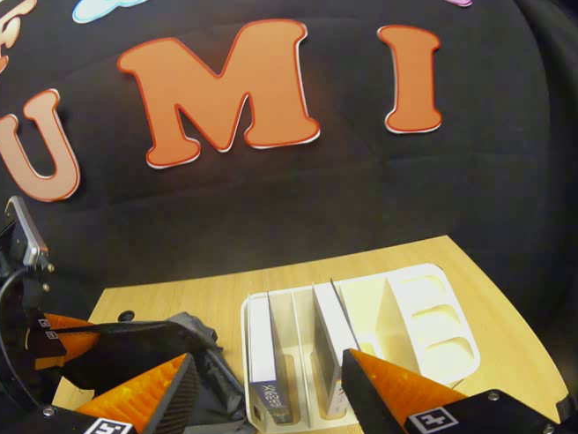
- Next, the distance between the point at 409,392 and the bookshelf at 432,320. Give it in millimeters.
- around 370 millimeters
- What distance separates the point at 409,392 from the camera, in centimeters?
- around 8.6 centimeters
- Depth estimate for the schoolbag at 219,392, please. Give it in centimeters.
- around 38.0 centimeters
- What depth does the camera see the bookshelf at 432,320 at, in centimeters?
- around 38.8 centimeters
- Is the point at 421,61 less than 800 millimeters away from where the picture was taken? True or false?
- true
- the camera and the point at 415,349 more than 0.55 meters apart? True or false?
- false
